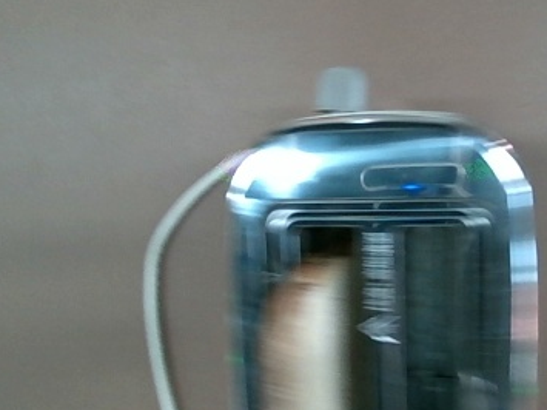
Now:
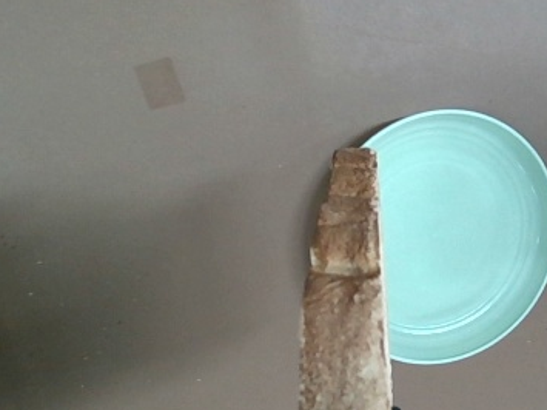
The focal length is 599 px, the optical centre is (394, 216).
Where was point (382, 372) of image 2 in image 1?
moved
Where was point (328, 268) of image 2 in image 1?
moved
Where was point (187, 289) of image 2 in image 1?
out of view
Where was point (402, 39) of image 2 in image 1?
out of view
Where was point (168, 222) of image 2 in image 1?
out of view
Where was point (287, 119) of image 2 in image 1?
out of view
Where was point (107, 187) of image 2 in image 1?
out of view
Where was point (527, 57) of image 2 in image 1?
out of view
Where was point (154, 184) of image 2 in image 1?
out of view
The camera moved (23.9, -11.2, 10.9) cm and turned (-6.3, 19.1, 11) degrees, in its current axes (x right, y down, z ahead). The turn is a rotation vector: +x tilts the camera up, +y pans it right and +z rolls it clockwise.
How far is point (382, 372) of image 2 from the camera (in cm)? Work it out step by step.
In image 1: it moved, so can't triangulate
Estimated depth: about 12.2 cm
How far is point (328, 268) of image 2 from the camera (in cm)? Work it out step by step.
In image 1: it moved, so can't triangulate
Estimated depth: about 13.5 cm
